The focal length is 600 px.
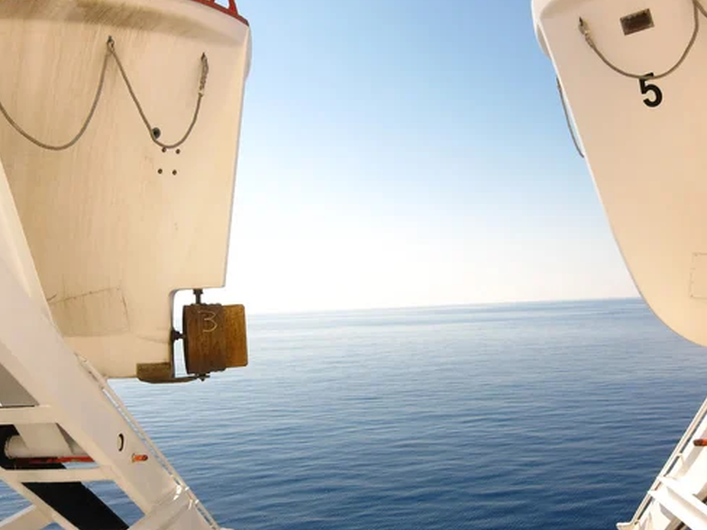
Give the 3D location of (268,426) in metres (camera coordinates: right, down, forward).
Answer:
(-3.14, 5.97, 22.04)

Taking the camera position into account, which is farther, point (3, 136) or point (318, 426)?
point (318, 426)

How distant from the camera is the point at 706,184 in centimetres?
424

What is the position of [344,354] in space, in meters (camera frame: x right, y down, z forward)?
(-0.85, 7.96, 53.24)

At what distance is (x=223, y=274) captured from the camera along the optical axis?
517cm

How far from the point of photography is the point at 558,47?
4.30 metres

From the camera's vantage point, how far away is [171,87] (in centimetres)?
458

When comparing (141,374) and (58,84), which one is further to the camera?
(141,374)

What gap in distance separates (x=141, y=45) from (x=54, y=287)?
76.5 inches

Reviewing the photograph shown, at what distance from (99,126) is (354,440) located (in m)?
16.5

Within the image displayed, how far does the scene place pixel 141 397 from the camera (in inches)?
1252

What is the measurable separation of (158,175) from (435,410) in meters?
20.4

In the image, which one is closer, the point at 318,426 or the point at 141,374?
the point at 141,374

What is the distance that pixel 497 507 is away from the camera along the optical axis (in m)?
12.5

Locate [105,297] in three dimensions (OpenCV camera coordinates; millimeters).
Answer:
(-1977, 260, 4742)

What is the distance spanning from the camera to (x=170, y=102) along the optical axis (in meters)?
4.61

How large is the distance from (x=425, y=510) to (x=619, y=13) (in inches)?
436

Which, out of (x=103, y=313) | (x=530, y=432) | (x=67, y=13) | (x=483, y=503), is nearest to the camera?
(x=67, y=13)

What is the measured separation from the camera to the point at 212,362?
4.78 metres

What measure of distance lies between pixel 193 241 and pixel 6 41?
1.93 metres

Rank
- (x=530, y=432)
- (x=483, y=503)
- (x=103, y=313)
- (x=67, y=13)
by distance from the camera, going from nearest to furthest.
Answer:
(x=67, y=13)
(x=103, y=313)
(x=483, y=503)
(x=530, y=432)

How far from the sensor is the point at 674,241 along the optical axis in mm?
4520

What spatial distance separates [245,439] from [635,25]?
1846 cm
